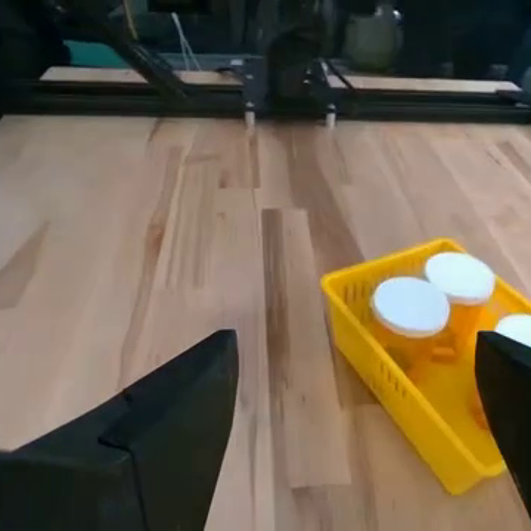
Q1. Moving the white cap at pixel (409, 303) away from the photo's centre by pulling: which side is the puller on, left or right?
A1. right

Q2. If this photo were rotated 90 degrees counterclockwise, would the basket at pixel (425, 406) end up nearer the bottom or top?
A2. top

